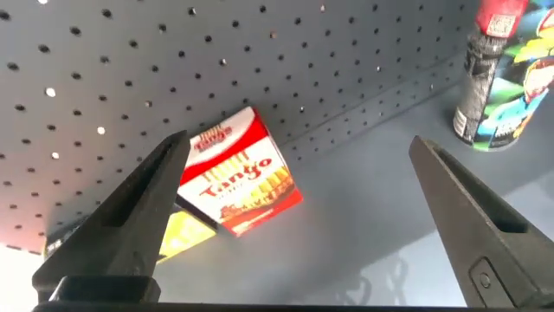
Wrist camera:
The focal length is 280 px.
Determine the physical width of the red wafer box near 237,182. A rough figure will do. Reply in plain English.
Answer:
Maybe 10 cm.
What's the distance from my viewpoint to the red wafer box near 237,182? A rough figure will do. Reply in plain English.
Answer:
It's roughly 28 cm from the lens.
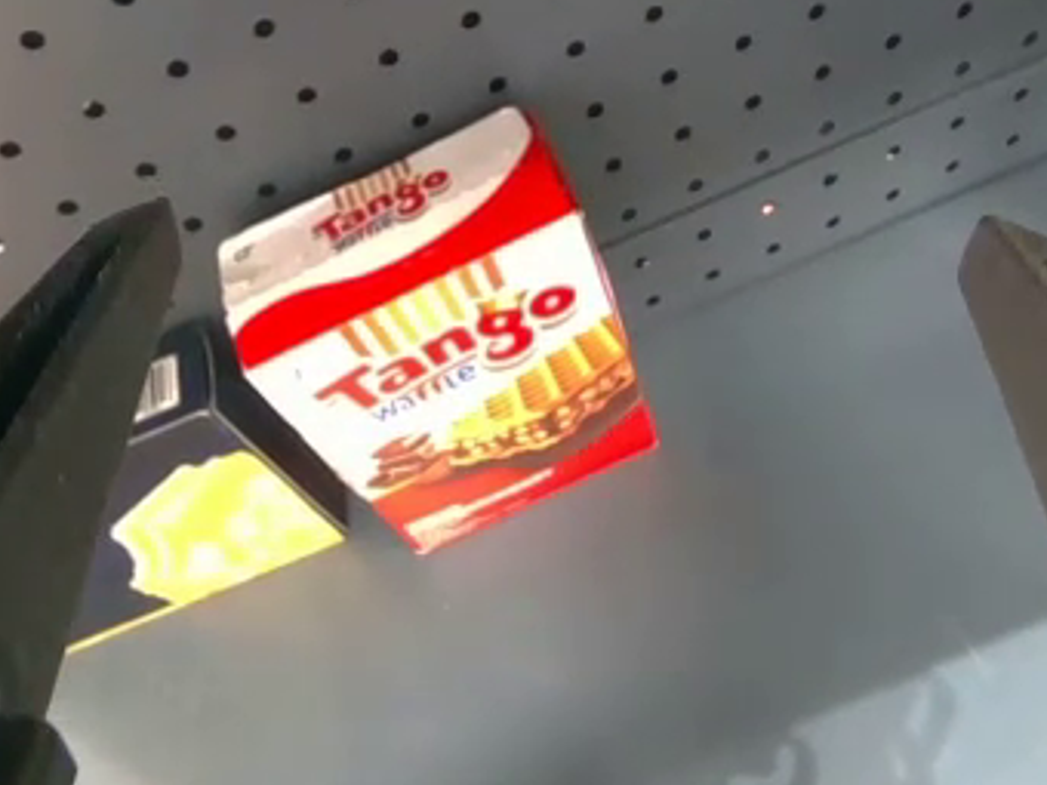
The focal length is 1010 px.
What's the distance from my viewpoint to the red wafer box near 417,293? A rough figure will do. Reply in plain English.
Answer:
It's roughly 26 cm from the lens.
